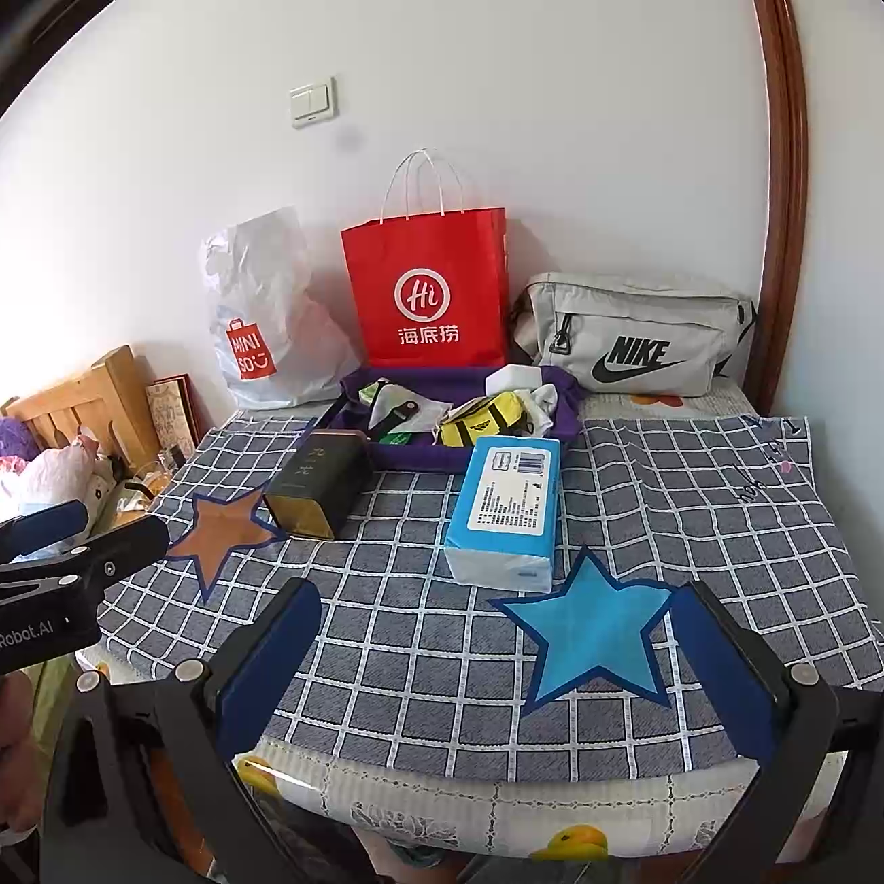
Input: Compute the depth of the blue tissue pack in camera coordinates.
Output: 34.2 centimeters
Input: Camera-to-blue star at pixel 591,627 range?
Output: 32.2 centimeters
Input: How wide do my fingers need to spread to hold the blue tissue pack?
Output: 8.9 centimeters
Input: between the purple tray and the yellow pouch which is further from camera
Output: The purple tray
